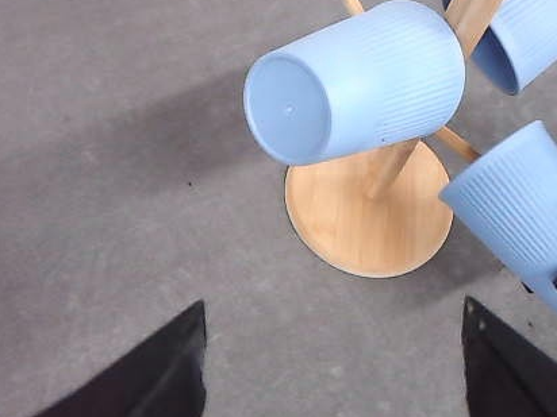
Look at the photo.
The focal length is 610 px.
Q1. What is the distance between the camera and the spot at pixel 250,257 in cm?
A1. I'd say 52.3 centimeters.

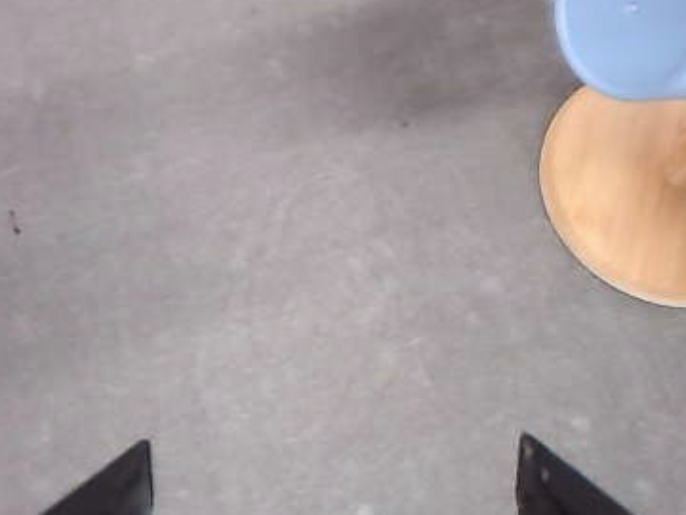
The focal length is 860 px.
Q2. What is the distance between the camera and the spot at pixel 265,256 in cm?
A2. I'd say 51.3 centimeters.

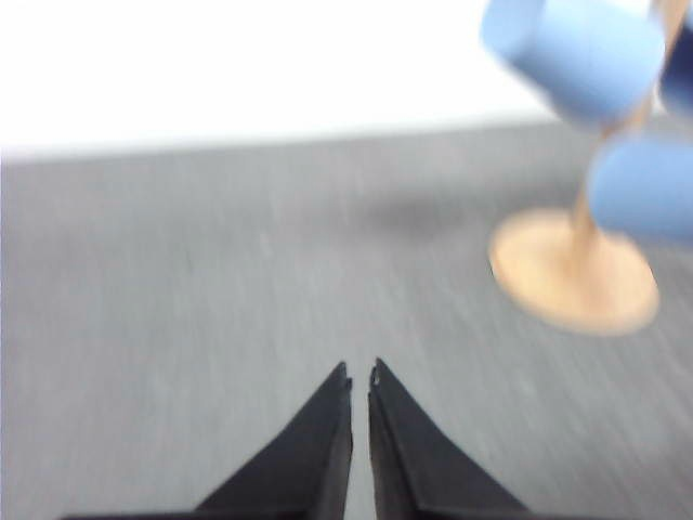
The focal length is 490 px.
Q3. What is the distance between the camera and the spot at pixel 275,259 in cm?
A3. I'd say 50.5 centimeters.

